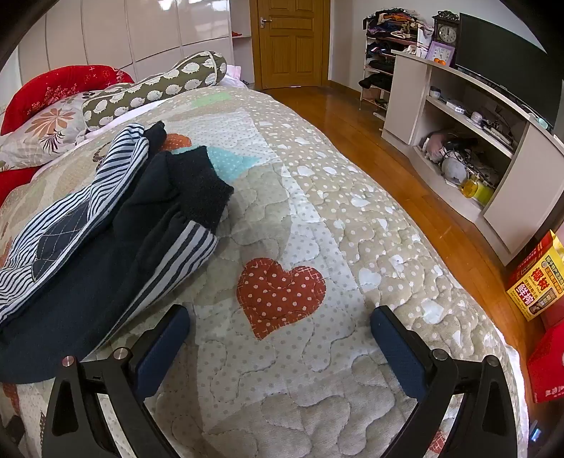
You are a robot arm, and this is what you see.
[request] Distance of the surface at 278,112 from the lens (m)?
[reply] 0.286 meters
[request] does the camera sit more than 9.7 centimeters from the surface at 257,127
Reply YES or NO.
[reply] YES
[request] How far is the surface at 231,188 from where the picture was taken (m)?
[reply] 0.110 meters
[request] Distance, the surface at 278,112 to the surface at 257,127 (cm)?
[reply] 9.4 centimeters
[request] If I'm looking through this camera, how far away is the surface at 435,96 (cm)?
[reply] 82.4 centimeters
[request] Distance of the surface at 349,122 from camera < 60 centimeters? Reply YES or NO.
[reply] NO
